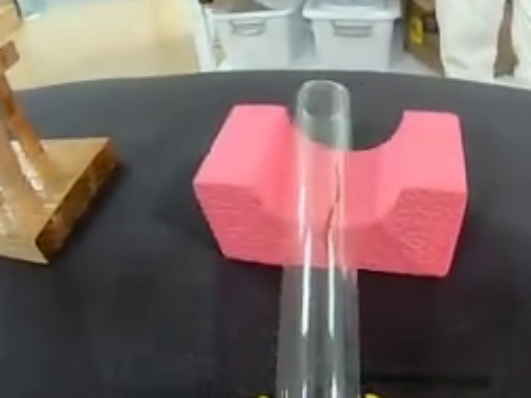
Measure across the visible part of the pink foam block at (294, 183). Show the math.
Real span ≈ 8.2 cm
Opposite edges: (195, 177), (466, 196)
Span in pixels = √((466 − 195)² + (196 − 177)²) = 272 px
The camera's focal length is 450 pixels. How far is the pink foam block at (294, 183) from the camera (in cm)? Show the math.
Depth = focal length × real span / span in pixels = 450 × 8.2 / 272 = 13.6 cm
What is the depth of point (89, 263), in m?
0.16
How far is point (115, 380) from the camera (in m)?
0.13
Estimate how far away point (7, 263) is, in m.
0.16
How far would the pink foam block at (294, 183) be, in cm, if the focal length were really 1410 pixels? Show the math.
Depth = focal length × real span / span in pixels = 1410 × 8.2 / 272 = 42.5 cm
